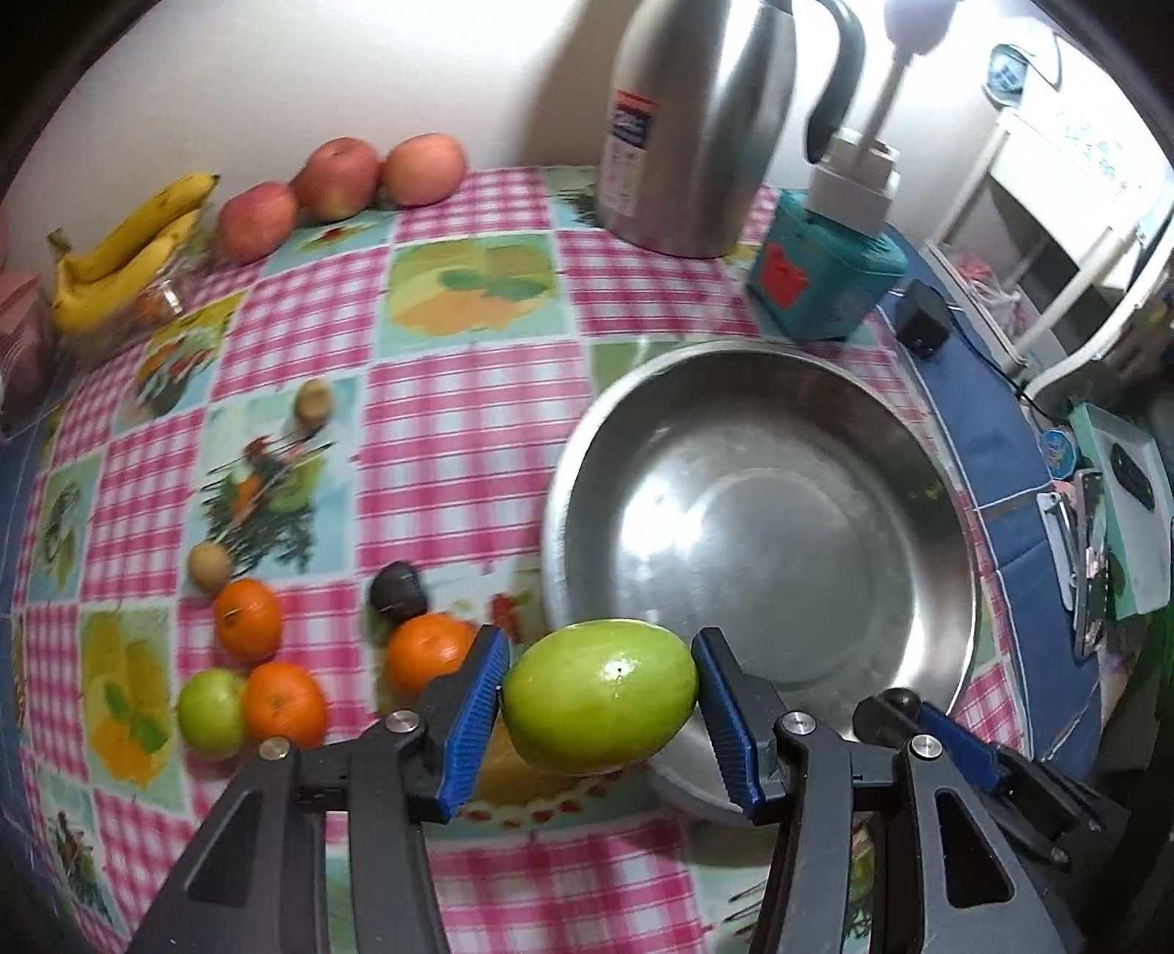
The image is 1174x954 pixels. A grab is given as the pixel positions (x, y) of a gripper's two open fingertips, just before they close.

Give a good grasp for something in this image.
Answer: [[285, 461], [349, 367]]

